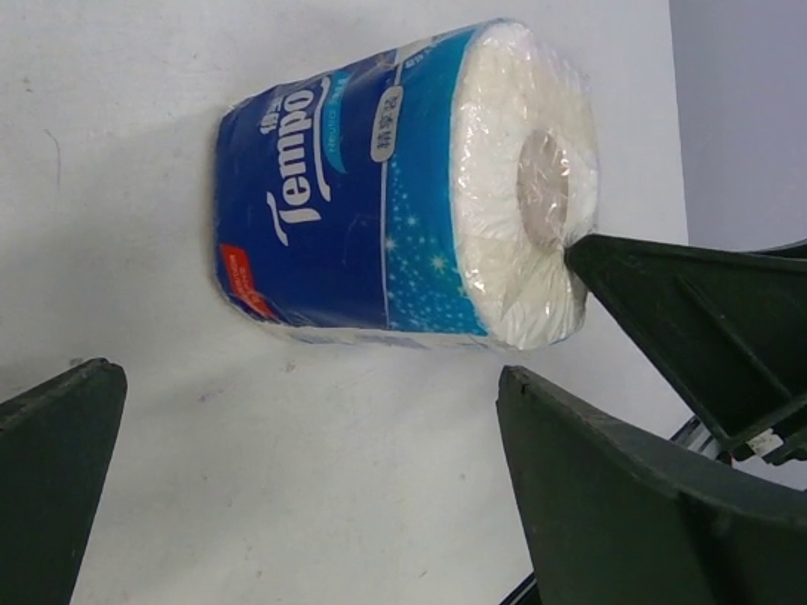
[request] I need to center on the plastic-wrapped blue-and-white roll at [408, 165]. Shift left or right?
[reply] Easy: right.
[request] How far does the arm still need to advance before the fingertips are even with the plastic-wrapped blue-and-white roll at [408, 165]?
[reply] Roughly 6.1 centimeters ahead of the tips.
